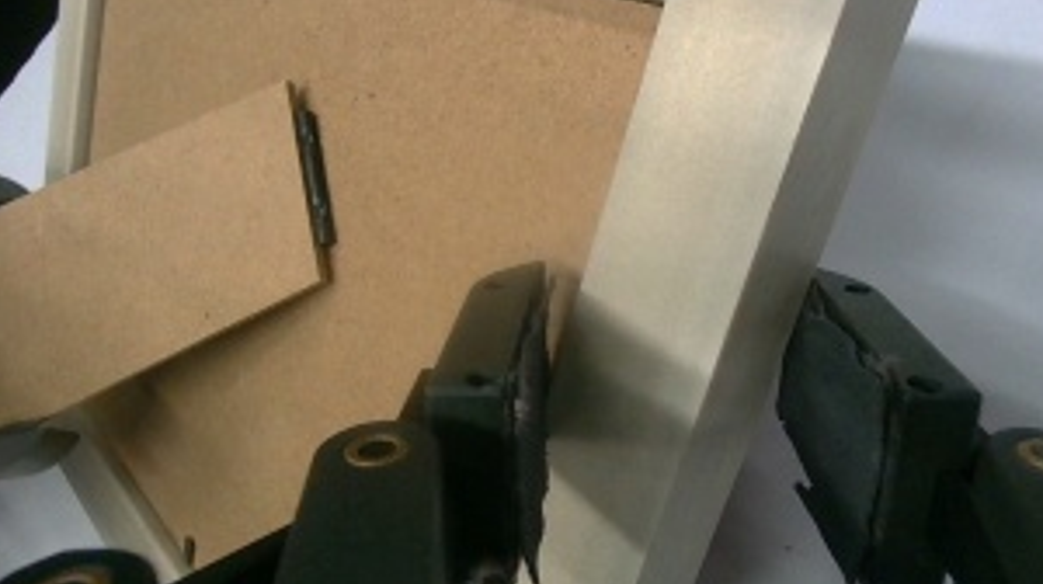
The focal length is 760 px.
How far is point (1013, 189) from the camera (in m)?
0.16
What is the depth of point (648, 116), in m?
0.09
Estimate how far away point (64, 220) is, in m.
0.17
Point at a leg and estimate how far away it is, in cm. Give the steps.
Pixel: (81, 276)
Opposite edges: (52, 187), (137, 373)
Size in pixels = sqrt((137 - 52)^2 + (373 - 187)^2) = 205 px
True size: about 4.8 cm
Distance from the camera = focal length * true size / size in pixels = 760 * 4.8 / 205 = 17.8 cm
